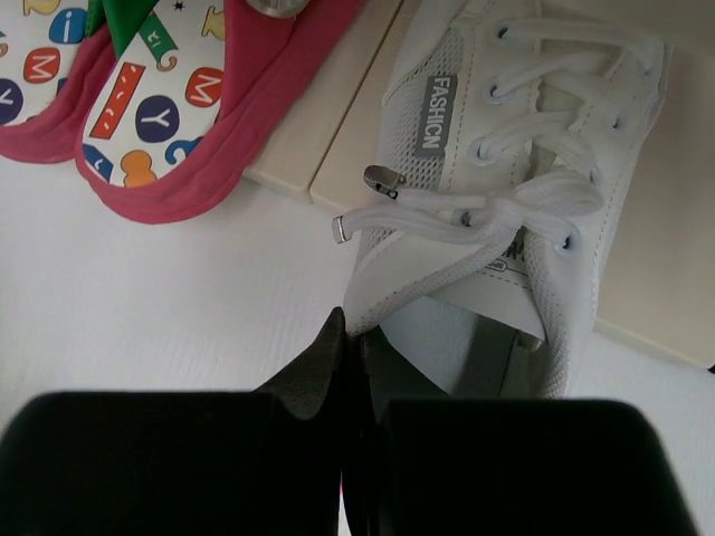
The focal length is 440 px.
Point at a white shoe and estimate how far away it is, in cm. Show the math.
Pixel: (522, 106)
Edge pixels: (379, 149), (616, 223)
Span in pixels = sqrt((616 - 379)^2 + (223 - 149)^2) = 248 px
Actual span: about 7.6 cm
Distance = focal length * actual span / span in pixels = 440 * 7.6 / 248 = 13.5 cm
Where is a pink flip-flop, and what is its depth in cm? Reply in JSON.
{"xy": [180, 120], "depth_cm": 21.6}
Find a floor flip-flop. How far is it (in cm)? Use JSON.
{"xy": [56, 67], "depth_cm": 22.5}
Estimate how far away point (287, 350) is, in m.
0.262
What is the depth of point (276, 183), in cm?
25.2
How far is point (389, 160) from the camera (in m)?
0.139
